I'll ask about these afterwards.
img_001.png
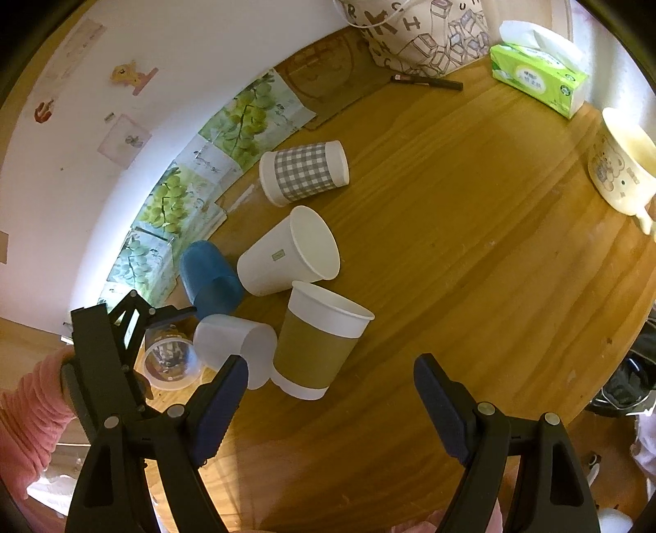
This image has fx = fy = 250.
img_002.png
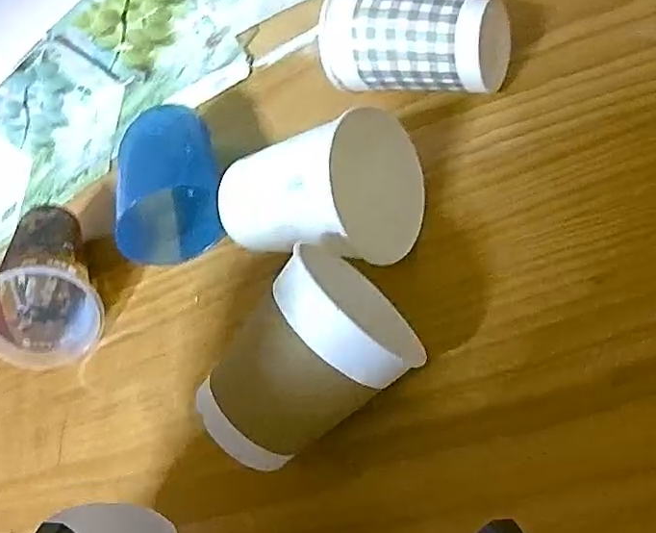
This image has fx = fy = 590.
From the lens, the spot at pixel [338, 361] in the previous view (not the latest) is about 19.4 centimetres away.
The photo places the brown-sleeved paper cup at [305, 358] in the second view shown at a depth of 22.6 centimetres.
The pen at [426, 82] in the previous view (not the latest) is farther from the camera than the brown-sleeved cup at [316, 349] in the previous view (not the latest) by 7.9 centimetres.
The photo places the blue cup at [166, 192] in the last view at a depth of 33.7 centimetres.
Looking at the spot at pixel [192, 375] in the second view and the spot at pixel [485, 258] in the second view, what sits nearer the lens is the spot at pixel [485, 258] in the second view.
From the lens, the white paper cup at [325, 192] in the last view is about 25.1 centimetres away.
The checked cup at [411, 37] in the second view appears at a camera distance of 28.7 centimetres.
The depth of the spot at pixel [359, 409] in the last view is 27.0 centimetres.
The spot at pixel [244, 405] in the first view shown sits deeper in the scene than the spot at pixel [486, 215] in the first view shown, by 6.8 centimetres.
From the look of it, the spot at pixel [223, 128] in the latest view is 42.9 centimetres from the camera.
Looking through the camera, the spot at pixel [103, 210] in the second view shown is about 47.7 centimetres away.
